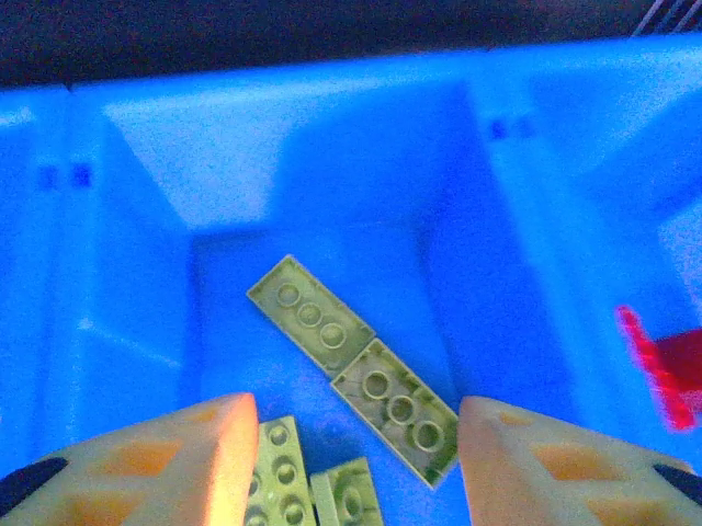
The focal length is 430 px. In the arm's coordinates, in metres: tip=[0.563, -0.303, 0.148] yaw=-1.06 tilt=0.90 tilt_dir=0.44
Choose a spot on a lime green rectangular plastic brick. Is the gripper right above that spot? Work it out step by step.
Lime green rectangular plastic brick: pixel (386, 393)
Going straight down, the gripper lands at: (336, 437)
Gap right in the picture ≈ 0.022 m
Gap up in the picture ≈ 0.019 m
Picture right, in the arm's axes = (cos(yaw), sin(yaw)) = (cos(-1.06), sin(-1.06)) = (0.489, -0.872)
Picture up, in the arm's axes = (-sin(yaw), cos(yaw)) = (0.872, 0.489)
Move = gap right · picture right + gap up · picture up = 0.022 · (0.489, -0.872) + 0.019 · (0.872, 0.489) = (0.027, -0.010) m
New position = tip + move = (0.563, -0.303) + (0.027, -0.010) = (0.590, -0.313) m
Length of the move = √(0.027² + (-0.010)²) = 0.029 m
Lined up (within 0.02 m)? 0.029 ≥ 0.02, so no
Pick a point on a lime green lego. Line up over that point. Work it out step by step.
Lime green lego: pixel (342, 490)
Going straight down, the gripper lands at: (336, 437)
Gap right in the picture ≈ 0.003 m
Gap up in the picture ≈ -0.022 m
Picture right, in the arm's axes = (cos(yaw), sin(yaw)) = (cos(-1.06), sin(-1.06)) = (0.489, -0.872)
Picture up, in the arm's axes = (-sin(yaw), cos(yaw)) = (0.872, 0.489)
Move = gap right · picture right + gap up · picture up = 0.003 · (0.489, -0.872) + (-0.022) · (0.872, 0.489) = (-0.018, -0.013) m
New position = tip + move = (0.563, -0.303) + (-0.018, -0.013) = (0.545, -0.316) m
Length of the move = √((-0.018)² + (-0.013)²) = 0.022 m
Lined up to begin with (within 0.02 m)? 0.022 ≥ 0.02, so no
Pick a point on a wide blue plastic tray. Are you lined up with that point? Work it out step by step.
Wide blue plastic tray: pixel (484, 199)
Going straight down, the gripper lands at: (336, 437)
Gap right in the picture ≈ 0.049 m
Gap up in the picture ≈ 0.080 m
Picture right, in the arm's axes = (cos(yaw), sin(yaw)) = (cos(-1.06), sin(-1.06)) = (0.489, -0.872)
Picture up, in the arm's axes = (-sin(yaw), cos(yaw)) = (0.872, 0.489)
Move = gap right · picture right + gap up · picture up = 0.049 · (0.489, -0.872) + 0.080 · (0.872, 0.489) = (0.094, -0.004) m
New position = tip + move = (0.563, -0.303) + (0.094, -0.004) = (0.657, -0.307) m
Length of the move = √(0.094² + (-0.004)²) = 0.094 m
Lined up (within 0.02 m)? 0.094 ≥ 0.02, so no
